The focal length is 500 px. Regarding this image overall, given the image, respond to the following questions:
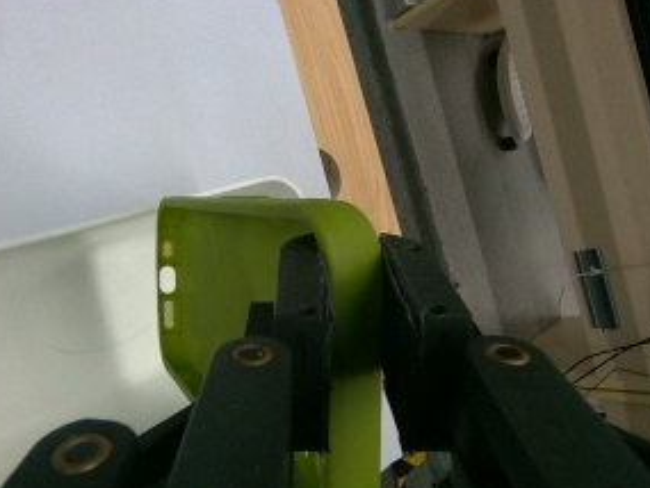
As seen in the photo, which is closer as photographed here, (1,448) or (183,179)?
(1,448)

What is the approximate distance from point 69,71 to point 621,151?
1281 mm

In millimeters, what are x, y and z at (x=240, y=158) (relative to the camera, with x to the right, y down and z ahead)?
(-63, -63, 365)

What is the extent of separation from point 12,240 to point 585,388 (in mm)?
1496

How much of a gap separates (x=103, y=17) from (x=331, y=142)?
21.4 centimetres

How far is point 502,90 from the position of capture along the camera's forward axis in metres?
1.826

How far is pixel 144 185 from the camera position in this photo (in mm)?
314

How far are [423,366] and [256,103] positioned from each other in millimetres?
341

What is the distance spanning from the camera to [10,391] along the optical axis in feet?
0.816

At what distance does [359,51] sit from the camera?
148.8 cm

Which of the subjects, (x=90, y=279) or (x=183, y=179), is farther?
(x=183, y=179)

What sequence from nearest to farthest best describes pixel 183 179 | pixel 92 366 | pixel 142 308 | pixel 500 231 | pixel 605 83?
pixel 92 366 → pixel 142 308 → pixel 183 179 → pixel 605 83 → pixel 500 231

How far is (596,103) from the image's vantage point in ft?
4.071

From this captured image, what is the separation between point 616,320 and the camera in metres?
1.297

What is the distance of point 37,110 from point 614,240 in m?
1.335

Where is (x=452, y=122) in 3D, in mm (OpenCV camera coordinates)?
(442, -424, 1738)

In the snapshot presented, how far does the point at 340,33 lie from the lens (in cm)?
48.9

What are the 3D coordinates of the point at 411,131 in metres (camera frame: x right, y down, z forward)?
(0.273, -0.358, 1.584)

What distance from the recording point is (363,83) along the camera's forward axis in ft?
4.841

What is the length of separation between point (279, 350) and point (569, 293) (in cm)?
225.5

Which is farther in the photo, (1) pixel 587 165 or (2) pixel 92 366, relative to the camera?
(1) pixel 587 165

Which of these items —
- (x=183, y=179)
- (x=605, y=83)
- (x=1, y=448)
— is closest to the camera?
(x=1, y=448)

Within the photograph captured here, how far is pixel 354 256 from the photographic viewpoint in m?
0.093
